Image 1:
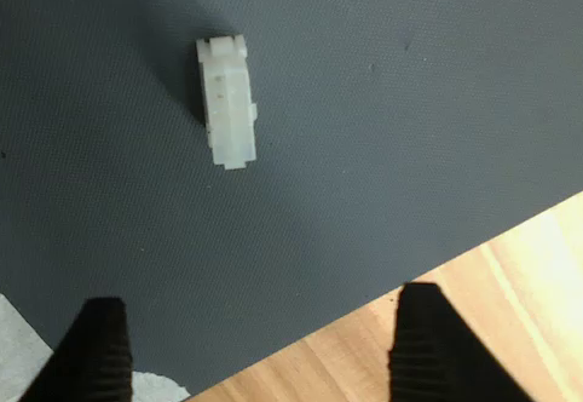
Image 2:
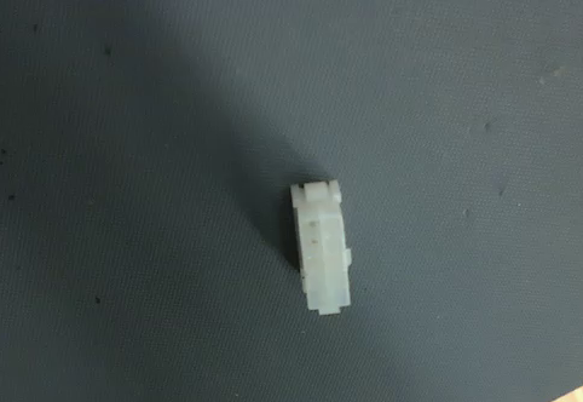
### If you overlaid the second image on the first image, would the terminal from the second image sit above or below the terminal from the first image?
below

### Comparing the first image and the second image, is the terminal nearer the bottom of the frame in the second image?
yes

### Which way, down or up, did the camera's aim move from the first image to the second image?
up

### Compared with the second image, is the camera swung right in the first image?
yes

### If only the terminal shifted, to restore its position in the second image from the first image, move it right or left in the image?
right

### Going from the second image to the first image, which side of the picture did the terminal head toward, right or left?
left

